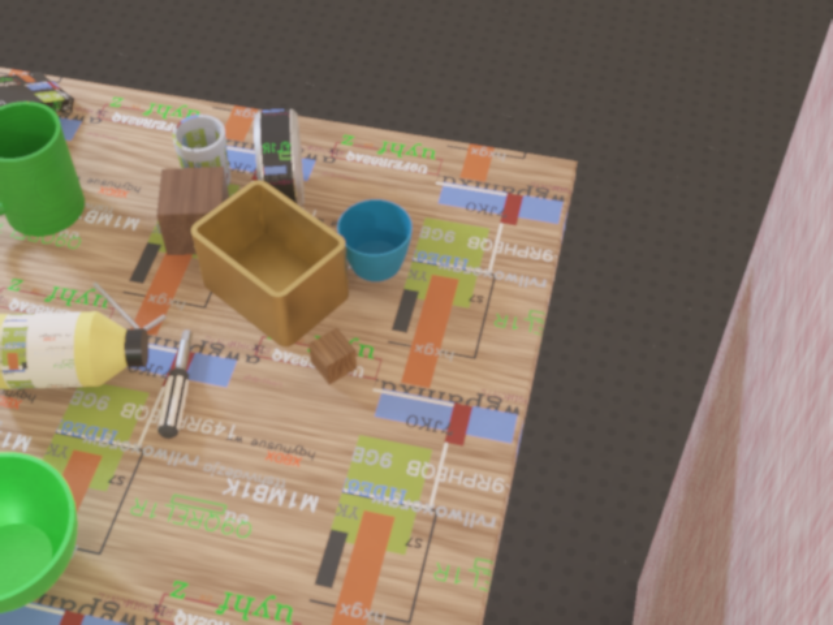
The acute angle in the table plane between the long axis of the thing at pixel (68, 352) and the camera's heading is 88°.
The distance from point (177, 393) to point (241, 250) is 156 millimeters.
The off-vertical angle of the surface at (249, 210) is 0°.
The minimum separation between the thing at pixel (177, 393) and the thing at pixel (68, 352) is 18 millimeters.
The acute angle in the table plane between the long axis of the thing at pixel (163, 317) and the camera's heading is 42°.
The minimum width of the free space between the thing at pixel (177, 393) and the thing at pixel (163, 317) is 27 millimeters.
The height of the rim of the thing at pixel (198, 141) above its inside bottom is 53 millimeters.
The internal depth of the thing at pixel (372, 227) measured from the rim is 42 millimeters.
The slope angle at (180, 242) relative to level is 90°.
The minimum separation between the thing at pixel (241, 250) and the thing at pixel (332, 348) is 23 millimeters.
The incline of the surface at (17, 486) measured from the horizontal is 63°.
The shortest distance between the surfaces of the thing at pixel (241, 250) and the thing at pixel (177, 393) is 41 millimeters.
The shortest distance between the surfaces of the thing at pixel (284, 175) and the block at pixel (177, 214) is 29 millimeters.
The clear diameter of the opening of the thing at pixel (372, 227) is 59 millimeters.
